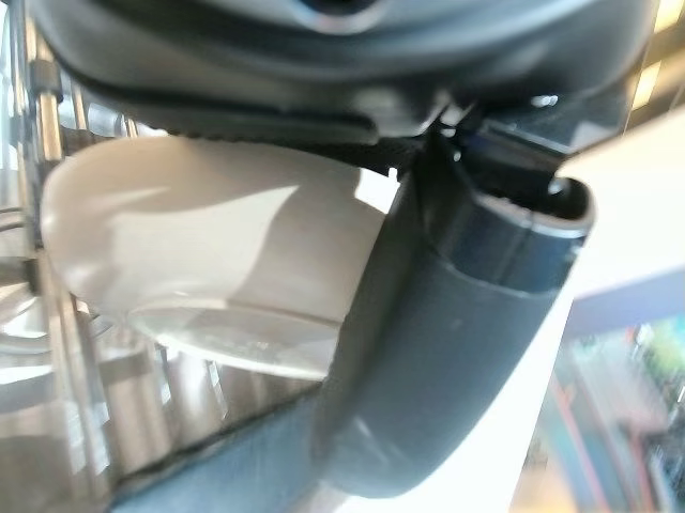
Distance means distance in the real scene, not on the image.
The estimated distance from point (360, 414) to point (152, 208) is 6.8cm.
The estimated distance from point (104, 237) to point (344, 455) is 8.0cm.
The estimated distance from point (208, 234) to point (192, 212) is 0.7cm.
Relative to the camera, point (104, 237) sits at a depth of 8.2cm.
